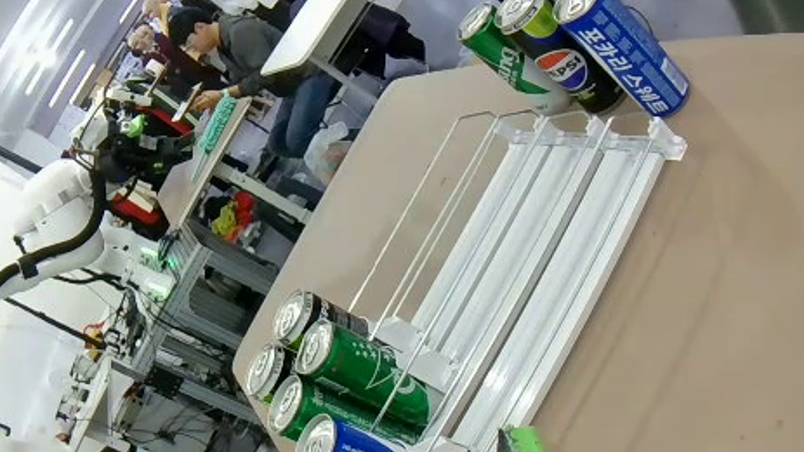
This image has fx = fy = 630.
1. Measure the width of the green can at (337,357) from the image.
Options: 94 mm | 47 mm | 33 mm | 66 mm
47 mm
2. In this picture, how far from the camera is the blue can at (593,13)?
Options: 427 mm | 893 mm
427 mm
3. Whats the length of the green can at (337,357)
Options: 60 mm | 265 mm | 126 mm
126 mm
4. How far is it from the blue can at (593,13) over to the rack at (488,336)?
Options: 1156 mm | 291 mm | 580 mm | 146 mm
291 mm
